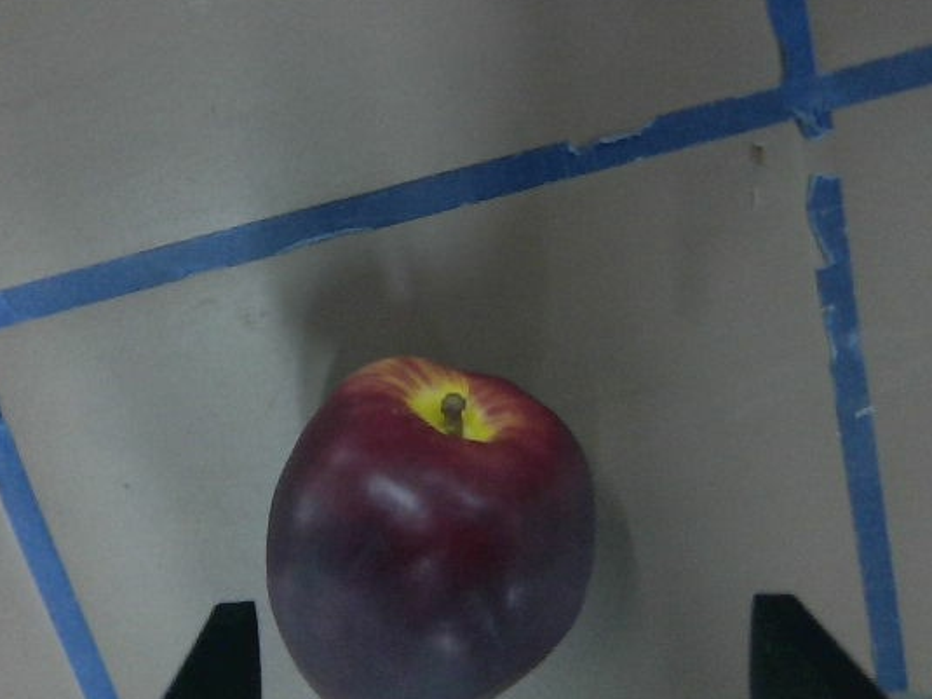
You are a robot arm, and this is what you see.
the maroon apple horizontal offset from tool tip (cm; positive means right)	-1.4
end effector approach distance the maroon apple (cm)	0.7
